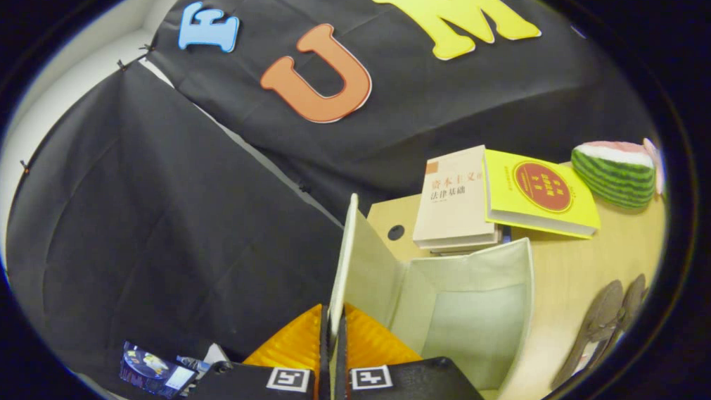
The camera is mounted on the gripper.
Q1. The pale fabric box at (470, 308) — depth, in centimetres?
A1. 35.3 cm

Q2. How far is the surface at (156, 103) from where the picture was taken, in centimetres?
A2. 57.0 cm

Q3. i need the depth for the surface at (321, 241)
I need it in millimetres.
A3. 982 mm

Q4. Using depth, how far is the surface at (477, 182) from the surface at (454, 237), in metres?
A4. 0.154 m

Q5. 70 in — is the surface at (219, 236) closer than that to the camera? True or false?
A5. True

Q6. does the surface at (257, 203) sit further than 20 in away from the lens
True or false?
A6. True

